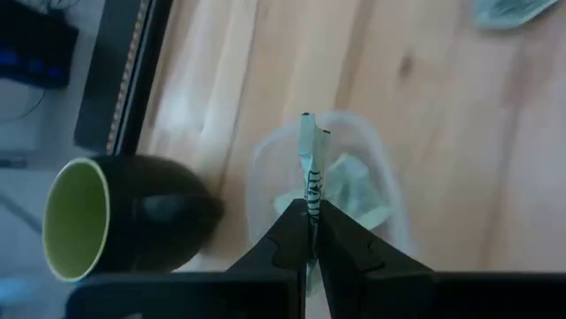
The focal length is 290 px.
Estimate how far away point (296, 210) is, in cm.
9.5
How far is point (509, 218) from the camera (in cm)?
16.8
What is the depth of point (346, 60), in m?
0.227
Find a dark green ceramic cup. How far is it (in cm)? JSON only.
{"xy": [134, 212], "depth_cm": 18.5}
